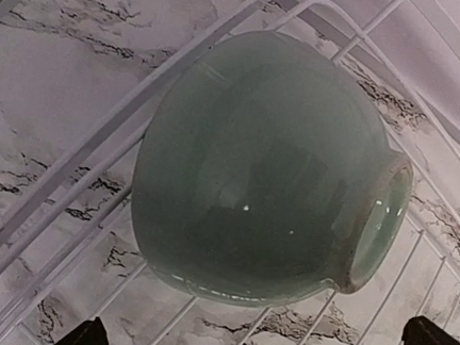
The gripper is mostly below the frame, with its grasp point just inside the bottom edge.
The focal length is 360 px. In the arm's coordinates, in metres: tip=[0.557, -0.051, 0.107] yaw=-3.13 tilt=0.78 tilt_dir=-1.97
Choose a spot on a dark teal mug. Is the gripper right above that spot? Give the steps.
Dark teal mug: at (272, 184)
Where the gripper would land: (190, 305)
Offset right in the picture ≈ 0.004 m
Offset up in the picture ≈ 0.046 m
Picture right, in the arm's axes = (cos(yaw), sin(yaw)) = (cos(-3.13), sin(-3.13)) = (-1.000, -0.012)
Picture up, in the arm's axes = (-sin(yaw), cos(yaw)) = (0.012, -1.000)
Move = offset right × picture right + offset up × picture up = 0.004 × (-1.000, -0.012) + 0.046 × (0.012, -1.000) = (-0.003, -0.046) m
New position = tip + move = (0.557, -0.051) + (-0.003, -0.046) = (0.554, -0.097) m
Length of the move = √((-0.003)² + (-0.046)²) = 0.046 m
Lined up (within 0.02 m)? 0.046 ≥ 0.02, so no
